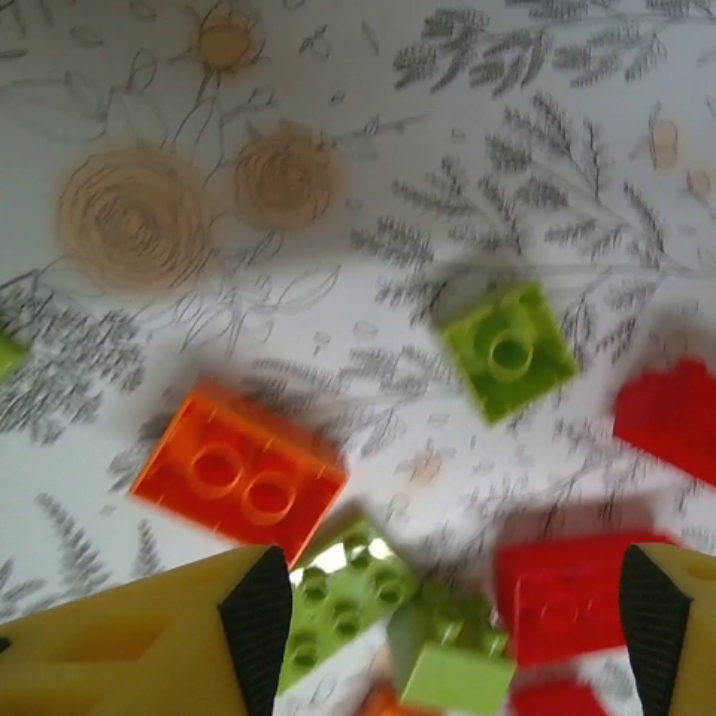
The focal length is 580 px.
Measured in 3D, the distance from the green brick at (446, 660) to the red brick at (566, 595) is 43 mm.
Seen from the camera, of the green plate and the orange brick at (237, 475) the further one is the green plate.
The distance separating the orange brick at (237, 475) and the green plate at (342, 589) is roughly 53 mm.
